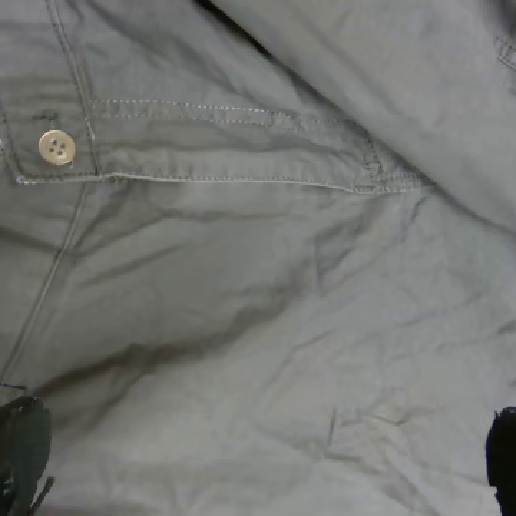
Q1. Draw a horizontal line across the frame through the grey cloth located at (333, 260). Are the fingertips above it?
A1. No.

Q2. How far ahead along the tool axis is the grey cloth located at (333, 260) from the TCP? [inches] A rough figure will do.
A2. The grey cloth located at (333, 260) is 7 in ahead.

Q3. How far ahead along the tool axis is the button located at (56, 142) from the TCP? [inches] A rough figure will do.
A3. The button located at (56, 142) is 6 in ahead.

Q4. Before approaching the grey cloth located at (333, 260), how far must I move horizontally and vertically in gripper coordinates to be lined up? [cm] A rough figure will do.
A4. The alignment correction needed for the grey cloth located at (333, 260) in the gripper frame is 3 cm right and 5 cm down.

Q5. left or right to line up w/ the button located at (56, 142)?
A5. Pretty sure it's left.

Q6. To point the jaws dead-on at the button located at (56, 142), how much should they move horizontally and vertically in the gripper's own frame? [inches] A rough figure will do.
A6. The in-plane displacement from the gripper axis to the button located at (56, 142) amounts to 4 in left and 1 in up.

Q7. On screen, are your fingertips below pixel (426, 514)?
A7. No.

